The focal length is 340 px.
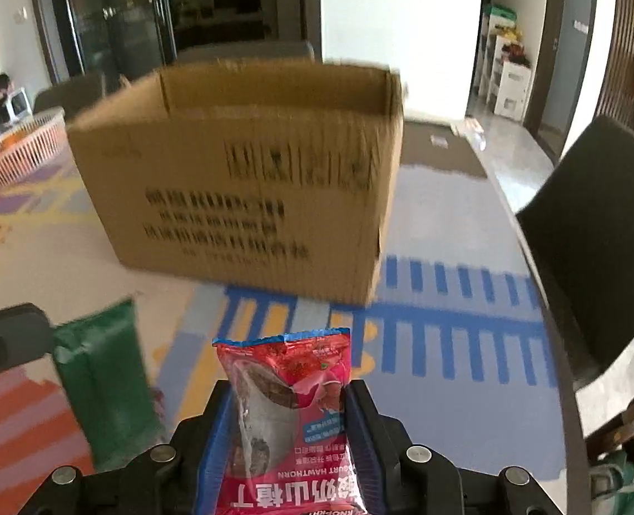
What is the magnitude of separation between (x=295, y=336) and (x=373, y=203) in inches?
3.77

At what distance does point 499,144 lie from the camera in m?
2.358

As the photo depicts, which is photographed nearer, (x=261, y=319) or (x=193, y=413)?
(x=193, y=413)

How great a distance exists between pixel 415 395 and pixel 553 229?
604 millimetres

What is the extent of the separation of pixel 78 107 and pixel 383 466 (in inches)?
40.92

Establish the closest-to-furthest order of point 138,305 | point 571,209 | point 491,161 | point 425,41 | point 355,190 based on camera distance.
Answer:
point 355,190
point 138,305
point 571,209
point 425,41
point 491,161

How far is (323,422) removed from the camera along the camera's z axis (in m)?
0.109

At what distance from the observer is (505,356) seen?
227mm

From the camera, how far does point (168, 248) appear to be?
253 millimetres

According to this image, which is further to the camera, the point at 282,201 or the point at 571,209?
the point at 571,209

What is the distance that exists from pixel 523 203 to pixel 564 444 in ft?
6.323

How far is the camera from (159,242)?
249 millimetres

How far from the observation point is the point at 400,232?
32.8cm

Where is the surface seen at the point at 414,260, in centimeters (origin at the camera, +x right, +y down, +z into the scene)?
(8.8, 0.2, 30.0)

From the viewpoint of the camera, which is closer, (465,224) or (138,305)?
(138,305)

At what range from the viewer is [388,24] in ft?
3.452

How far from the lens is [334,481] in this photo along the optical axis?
0.098 meters

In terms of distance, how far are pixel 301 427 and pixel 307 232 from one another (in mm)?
129

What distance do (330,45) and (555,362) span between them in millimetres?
1307

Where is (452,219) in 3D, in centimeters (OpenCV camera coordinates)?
(14.5, -4.3, 34.7)

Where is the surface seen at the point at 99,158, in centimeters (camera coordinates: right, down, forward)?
(-14.8, -7.4, 19.8)

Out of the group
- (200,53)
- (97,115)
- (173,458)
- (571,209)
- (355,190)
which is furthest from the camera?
(200,53)

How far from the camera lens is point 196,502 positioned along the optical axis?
0.058 metres
